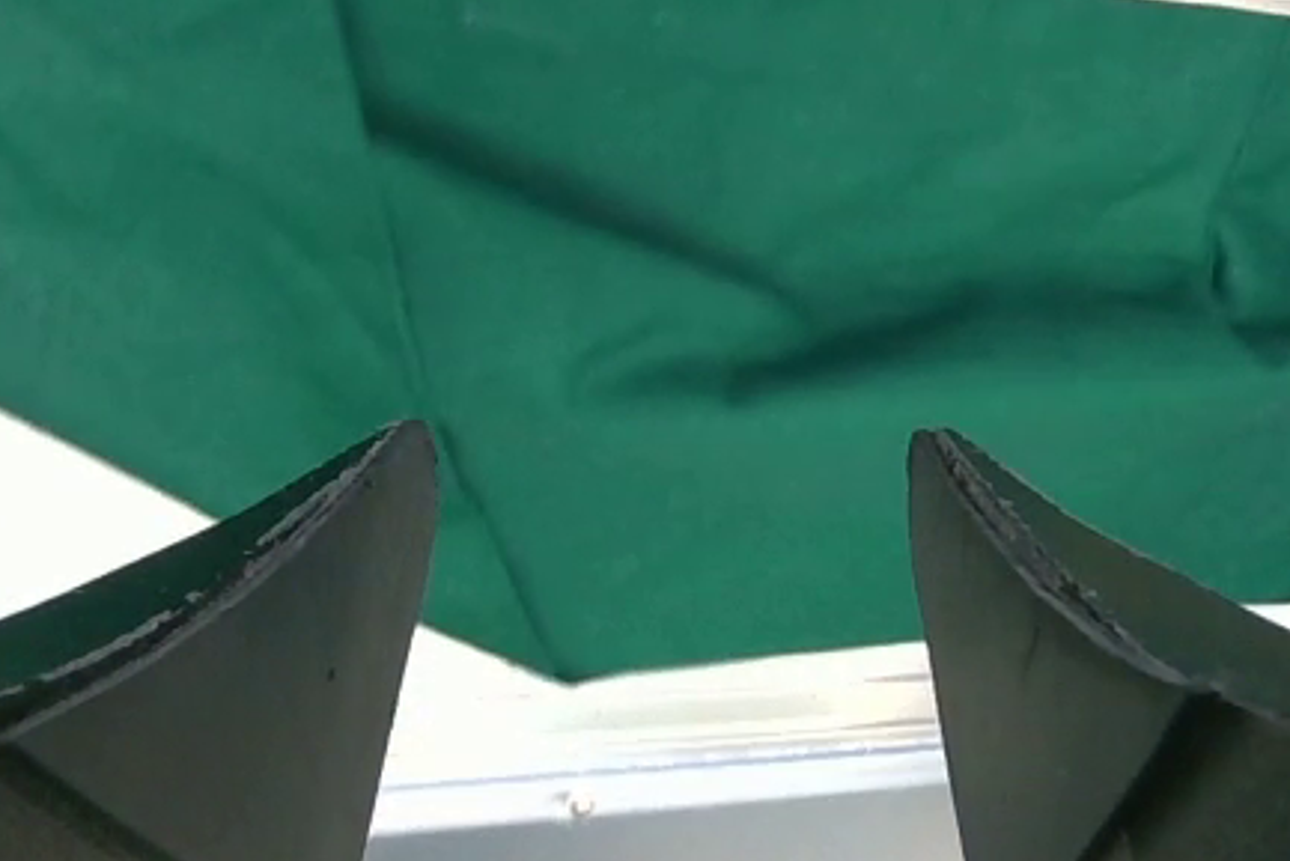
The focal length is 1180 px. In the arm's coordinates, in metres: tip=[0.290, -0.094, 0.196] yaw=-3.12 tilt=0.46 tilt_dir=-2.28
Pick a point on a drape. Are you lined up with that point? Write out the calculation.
Drape: pixel (513, 123)
Going straight down, the gripper lands at: (482, 30)
Gap right in the picture ~ 0.005 m
Gap up in the picture ~ -0.026 m
Picture right, in the arm's axes = (cos(yaw), sin(yaw)) = (cos(-3.12), sin(-3.12)) = (-1.000, -0.022)
Picture up, in the arm's axes = (-sin(yaw), cos(yaw)) = (0.022, -1.000)
Move = gap right * picture right + gap up * picture up = 0.005 * (-1.000, -0.022) + (-0.026) * (0.022, -1.000) = (-0.006, 0.026) m
Target = tip + move = (0.290, -0.094) + (-0.006, 0.026) = (0.284, -0.068) m
Length of the move = sqrt((-0.006)**2 + 0.026**2) = 0.027 m
Lined up (within 0.02 m)? 0.027 >= 0.02, so no
